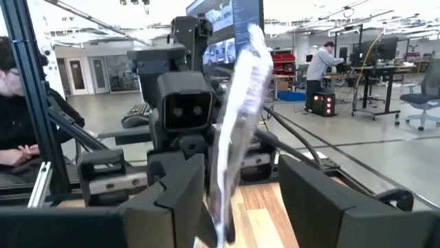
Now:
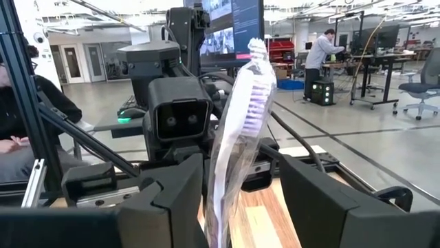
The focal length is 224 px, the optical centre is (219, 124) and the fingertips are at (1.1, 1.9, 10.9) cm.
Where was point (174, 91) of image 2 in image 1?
[181, 84]
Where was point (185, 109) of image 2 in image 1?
[191, 100]
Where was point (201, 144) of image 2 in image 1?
[205, 135]
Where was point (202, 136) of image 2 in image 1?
[206, 128]
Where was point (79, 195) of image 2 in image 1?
[90, 179]
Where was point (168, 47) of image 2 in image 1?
[174, 47]
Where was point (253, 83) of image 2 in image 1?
[252, 63]
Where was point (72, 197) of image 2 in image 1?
[85, 179]
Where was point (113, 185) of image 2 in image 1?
[122, 171]
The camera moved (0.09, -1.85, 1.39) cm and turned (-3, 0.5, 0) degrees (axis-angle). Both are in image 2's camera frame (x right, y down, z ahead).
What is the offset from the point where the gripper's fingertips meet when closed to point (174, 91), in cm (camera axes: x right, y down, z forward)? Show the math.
Match in image 1: (181, 84)
Lens distortion: small
With the camera's turn undone = (181, 84) rotated by (3, -0.5, 0) degrees = (179, 72)
Disparity in y = 72 - 91 = -19 px
Pixels from centre = 72 - 124 = -52 px
Depth = (focal length * move down - pixels from centre * move ahead) / disparity = (224 * (-1.85) - (-52) * 1.39) / (-19) = (-414.4 - (-72.28)) / (-19) = -342.12 / (-19) = 18.0 cm
Right of the camera = (x - centre x) * depth / focal length = (174 - 219) * 18.0 / 224 = -3.6 cm
Down from the camera = (y - centre y) * depth / focal length = (91 - 124) * 18.0 / 224 = -2.7 cm
Offset = (right, down, depth) - fingertips = (-3.6, -2.7, 18.0) - (1.1, 1.9, 10.9) = (-4.7, -4.6, 7.1) cm
Would the fingertips close on that exact spot? no
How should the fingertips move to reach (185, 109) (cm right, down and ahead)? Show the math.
Match in image 1: (191, 100)
Lens distortion: small
With the camera's turn undone = (191, 100) rotated by (3, -0.5, 0) degrees = (189, 88)
Disparity in y = 88 - 109 = -21 px
Pixels from centre = 88 - 124 = -36 px
Depth = (focal length * move down - pixels from centre * move ahead) / disparity = (224 * (-1.85) - (-36) * 1.39) / (-21) = (-414.4 - (-50.04)) / (-21) = -364.36 / (-21) = 17.4 cm
Right of the camera = (x - centre x) * depth / focal length = (185 - 219) * 17.4 / 224 = -2.6 cm
Down from the camera = (y - centre y) * depth / focal length = (109 - 124) * 17.4 / 224 = -1.2 cm
Offset = (right, down, depth) - fingertips = (-2.6, -1.2, 17.4) - (1.1, 1.9, 10.9) = (-3.7, -3.1, 6.5) cm
Would the fingertips close on that exact spot? no
